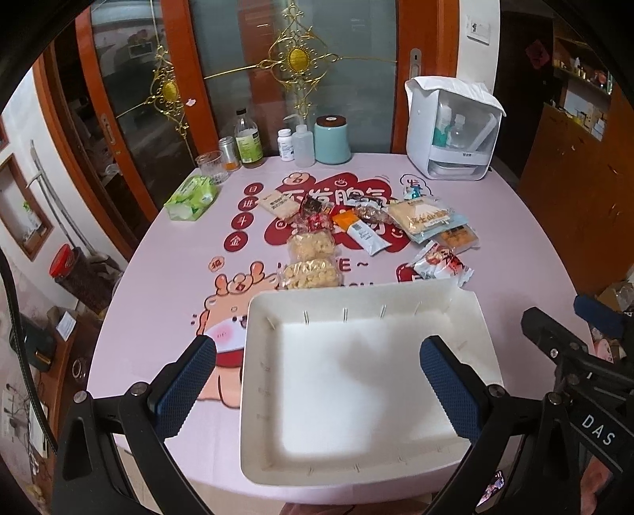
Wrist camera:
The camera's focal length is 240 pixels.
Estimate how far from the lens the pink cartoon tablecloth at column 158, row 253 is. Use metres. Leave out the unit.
0.503
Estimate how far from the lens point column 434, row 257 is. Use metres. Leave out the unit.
0.379
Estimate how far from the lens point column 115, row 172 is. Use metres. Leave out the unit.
0.922
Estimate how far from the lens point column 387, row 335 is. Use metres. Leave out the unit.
0.352
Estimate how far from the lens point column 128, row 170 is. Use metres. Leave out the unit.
0.765
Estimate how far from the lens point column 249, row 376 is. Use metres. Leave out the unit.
0.262
